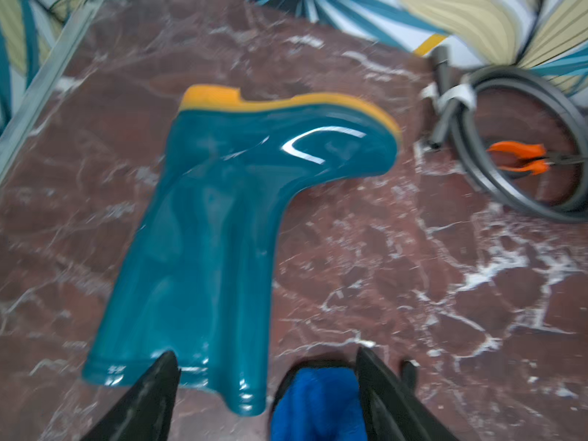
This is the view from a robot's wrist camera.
[request] To back away from the coiled grey hose near (x=491, y=179), should the gripper move toward the left or right side of the image?
[reply] left
[request] Hooking the coiled grey hose near (x=491, y=179) and towing it leftward across the picture would take it which way, toward the centre or away from the centre?
[reply] toward the centre
